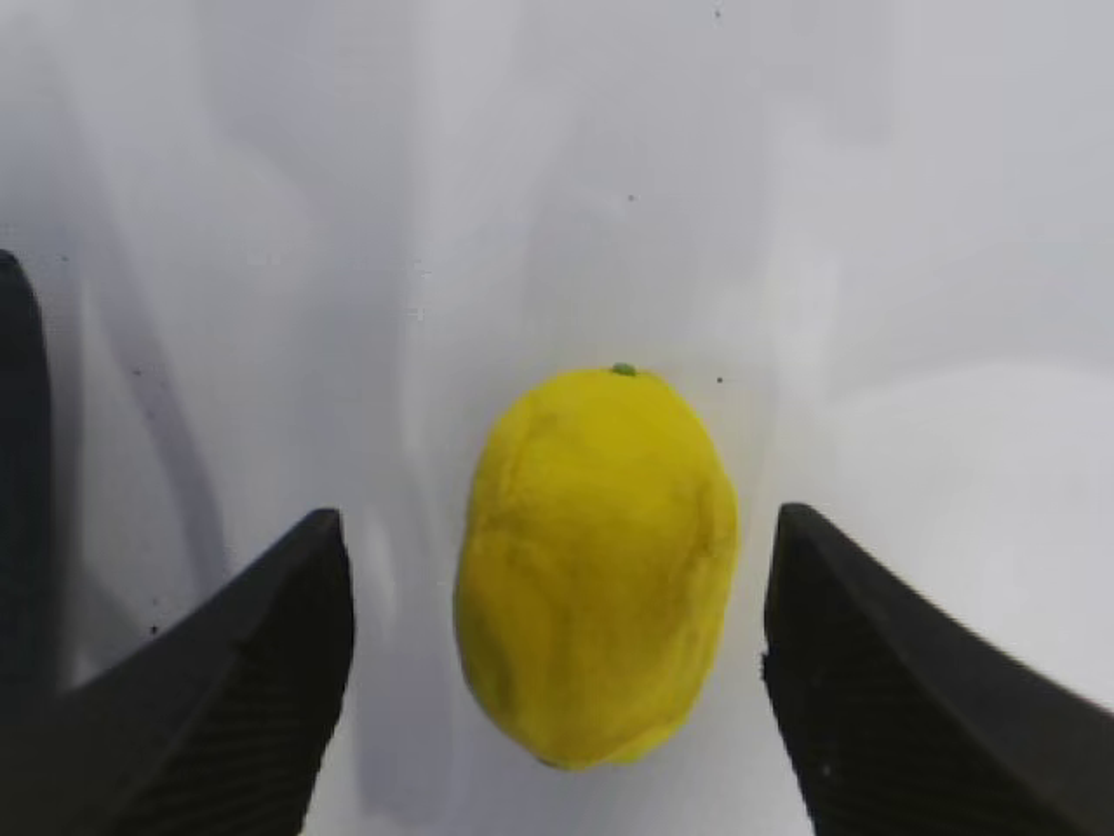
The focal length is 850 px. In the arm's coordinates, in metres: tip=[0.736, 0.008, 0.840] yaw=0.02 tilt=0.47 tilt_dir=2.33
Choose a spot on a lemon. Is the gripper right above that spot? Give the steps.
Lemon: pixel (594, 561)
Where the gripper would land: (569, 549)
Gap right in the picture ≈ 0.004 m
Gap up in the picture ≈ -0.002 m
Picture right, in the arm's axes = (cos(yaw), sin(yaw)) = (cos(0.02), sin(0.02)) = (1.000, 0.020)
Picture up, in the arm's axes = (-sin(yaw), cos(yaw)) = (-0.020, 1.000)
Move = gap right × picture right + gap up × picture up = 0.004 × (1.000, 0.020) + (-0.002) × (-0.020, 1.000) = (0.004, -0.002) m
Target = tip + move = (0.736, 0.008) + (0.004, -0.002) = (0.740, 0.006) m
Distance to move = √(0.004² + (-0.002)²) = 0.004 m
Lined up (within 0.02 m)? 0.004 < 0.02, so yes
